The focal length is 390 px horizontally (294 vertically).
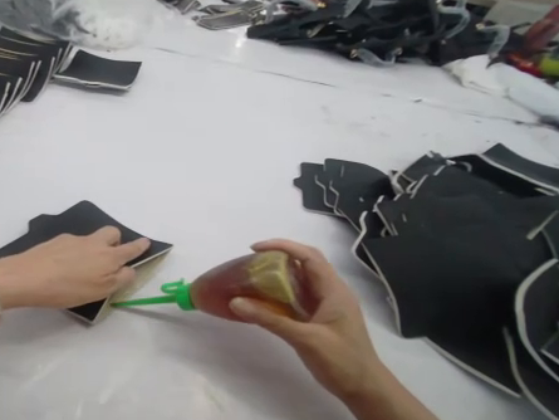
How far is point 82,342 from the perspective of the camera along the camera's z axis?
279 mm

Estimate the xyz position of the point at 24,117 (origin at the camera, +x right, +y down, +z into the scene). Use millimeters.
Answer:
(-342, -172, 459)

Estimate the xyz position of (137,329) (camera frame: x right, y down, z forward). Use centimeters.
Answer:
(-11.4, 13.2, 31.0)

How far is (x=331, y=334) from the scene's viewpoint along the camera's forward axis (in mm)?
281

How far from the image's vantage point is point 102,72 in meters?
0.594

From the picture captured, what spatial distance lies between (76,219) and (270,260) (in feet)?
0.654

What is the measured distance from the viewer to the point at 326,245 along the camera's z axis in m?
0.485

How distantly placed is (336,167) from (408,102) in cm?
48.0

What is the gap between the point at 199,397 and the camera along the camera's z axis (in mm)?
293

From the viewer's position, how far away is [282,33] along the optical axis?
104.3 centimetres

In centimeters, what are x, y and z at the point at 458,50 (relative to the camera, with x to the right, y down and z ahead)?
(48.2, -61.3, 134.9)

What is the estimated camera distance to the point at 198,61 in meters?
0.812

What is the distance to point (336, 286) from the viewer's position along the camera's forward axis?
0.296 m

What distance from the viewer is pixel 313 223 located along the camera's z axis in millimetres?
509

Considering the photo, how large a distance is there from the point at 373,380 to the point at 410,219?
0.800 feet
